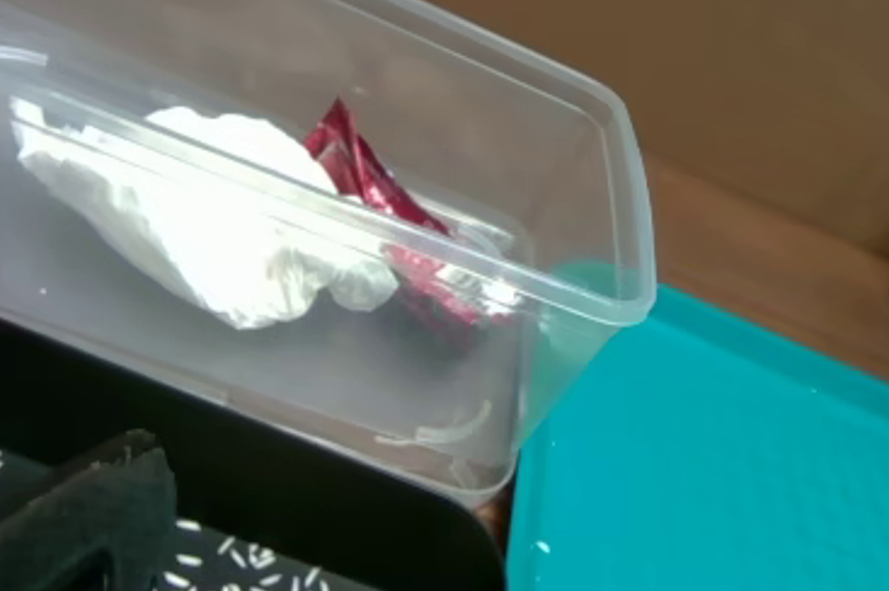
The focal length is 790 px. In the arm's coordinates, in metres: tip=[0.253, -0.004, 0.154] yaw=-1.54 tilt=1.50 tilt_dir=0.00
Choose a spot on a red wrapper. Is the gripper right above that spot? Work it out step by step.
Red wrapper: pixel (337, 146)
Where the gripper would land: below the picture
Error right in the picture ≈ -0.052 m
Error up in the picture ≈ 0.260 m
Picture right, in the arm's axes = (cos(yaw), sin(yaw)) = (cos(-1.54), sin(-1.54)) = (0.031, -1.000)
Picture up, in the arm's axes = (-sin(yaw), cos(yaw)) = (1.000, 0.031)
Move = error right × picture right + error up × picture up = -0.052 × (0.031, -1.000) + 0.260 × (1.000, 0.031) = (0.258, 0.060) m
New position = tip + move = (0.253, -0.004) + (0.258, 0.060) = (0.511, 0.056) m
Length of the move = √(0.258² + 0.060²) = 0.265 m
Lined up (within 0.02 m)? 0.265 ≥ 0.02, so no
